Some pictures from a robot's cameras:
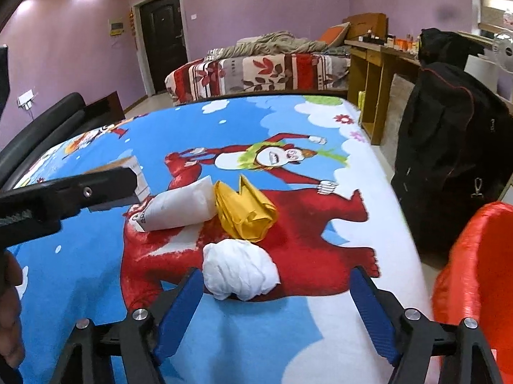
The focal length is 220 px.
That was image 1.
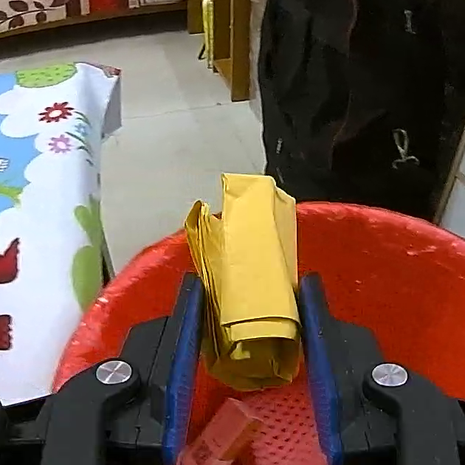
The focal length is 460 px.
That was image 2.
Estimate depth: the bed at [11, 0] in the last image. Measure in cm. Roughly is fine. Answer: Roughly 190 cm from the viewpoint.
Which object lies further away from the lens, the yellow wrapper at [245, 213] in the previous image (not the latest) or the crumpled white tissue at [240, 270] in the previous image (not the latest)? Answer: It would be the yellow wrapper.
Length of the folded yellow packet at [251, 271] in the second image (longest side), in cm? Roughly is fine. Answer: My estimate is 6 cm.
